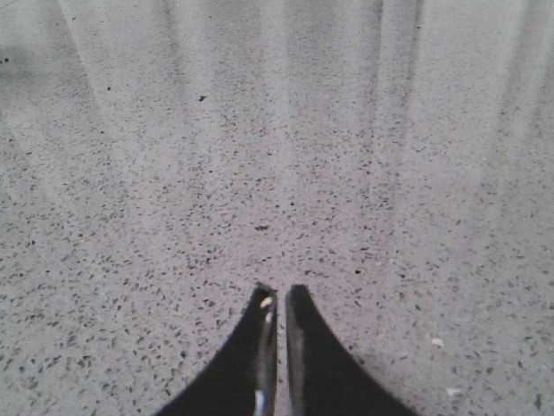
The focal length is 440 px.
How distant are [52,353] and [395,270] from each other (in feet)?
0.439

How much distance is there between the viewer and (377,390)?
71 millimetres

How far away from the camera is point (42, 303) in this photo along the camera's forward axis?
0.177 m

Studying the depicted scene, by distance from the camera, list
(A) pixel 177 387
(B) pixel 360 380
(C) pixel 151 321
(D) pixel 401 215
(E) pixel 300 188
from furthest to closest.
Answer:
1. (E) pixel 300 188
2. (D) pixel 401 215
3. (C) pixel 151 321
4. (A) pixel 177 387
5. (B) pixel 360 380

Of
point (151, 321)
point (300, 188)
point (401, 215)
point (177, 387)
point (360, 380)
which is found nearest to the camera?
point (360, 380)

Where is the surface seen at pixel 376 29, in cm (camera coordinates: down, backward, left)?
(-17.7, -43.3, -9.9)

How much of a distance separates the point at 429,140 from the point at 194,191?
142 mm

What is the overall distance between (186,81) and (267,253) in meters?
0.213

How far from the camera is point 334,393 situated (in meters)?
0.070

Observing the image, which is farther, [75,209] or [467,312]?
[75,209]

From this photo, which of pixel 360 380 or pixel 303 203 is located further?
pixel 303 203

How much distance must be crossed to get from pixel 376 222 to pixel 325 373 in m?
0.137

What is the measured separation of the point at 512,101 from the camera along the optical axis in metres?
0.294

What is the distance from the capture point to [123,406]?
0.466 ft

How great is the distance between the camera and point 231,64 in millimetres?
377

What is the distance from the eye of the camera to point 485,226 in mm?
199

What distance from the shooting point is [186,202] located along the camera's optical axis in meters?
0.225

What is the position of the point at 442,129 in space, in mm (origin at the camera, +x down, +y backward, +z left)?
(-48, -270, -103)

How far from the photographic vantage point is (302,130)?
278 millimetres

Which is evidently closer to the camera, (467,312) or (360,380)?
(360,380)

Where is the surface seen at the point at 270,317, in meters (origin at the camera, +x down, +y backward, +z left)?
(0.024, -0.098, 0.001)

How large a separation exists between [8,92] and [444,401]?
14.83 inches

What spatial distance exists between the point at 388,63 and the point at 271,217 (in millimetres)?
215
